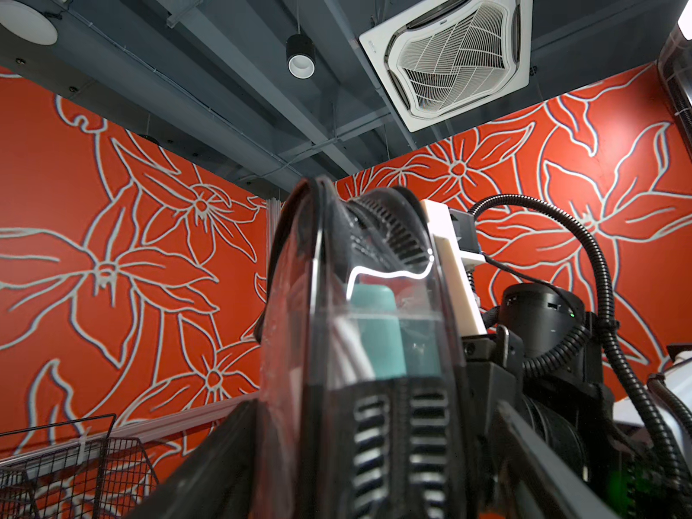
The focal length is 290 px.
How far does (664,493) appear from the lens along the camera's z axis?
143 millimetres

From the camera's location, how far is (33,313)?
49.5 centimetres

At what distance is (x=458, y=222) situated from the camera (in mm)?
177

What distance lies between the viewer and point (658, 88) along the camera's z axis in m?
0.507

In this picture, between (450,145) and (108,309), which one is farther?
(450,145)

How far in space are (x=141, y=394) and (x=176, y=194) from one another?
396 mm

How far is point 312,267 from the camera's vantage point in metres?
0.078

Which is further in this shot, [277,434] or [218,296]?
[218,296]

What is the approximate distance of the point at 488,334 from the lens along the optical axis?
0.437 ft

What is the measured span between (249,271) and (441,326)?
2.758 ft

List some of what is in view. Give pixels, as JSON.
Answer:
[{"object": "clear zip case", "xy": [363, 323]}]

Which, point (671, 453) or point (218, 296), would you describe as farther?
point (218, 296)

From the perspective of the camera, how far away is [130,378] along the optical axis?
0.582 metres

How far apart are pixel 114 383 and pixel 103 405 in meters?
0.031

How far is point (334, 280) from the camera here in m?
0.077

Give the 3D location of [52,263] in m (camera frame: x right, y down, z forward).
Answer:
(-0.463, 0.005, 0.523)

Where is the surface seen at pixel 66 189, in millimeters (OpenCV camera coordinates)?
(-473, -113, 554)

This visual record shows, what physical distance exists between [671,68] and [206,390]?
1.136 meters
